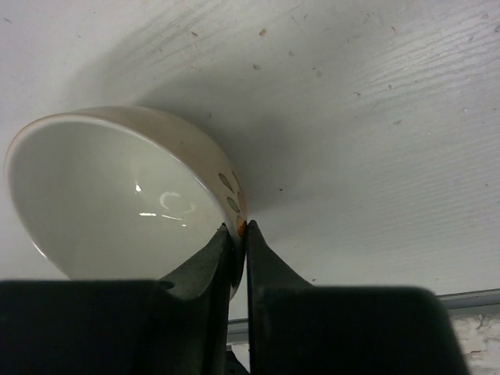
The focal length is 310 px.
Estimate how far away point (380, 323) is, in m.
0.031
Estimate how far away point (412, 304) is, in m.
0.032
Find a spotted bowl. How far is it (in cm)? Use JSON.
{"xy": [110, 196], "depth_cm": 16.9}
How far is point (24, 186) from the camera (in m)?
0.135
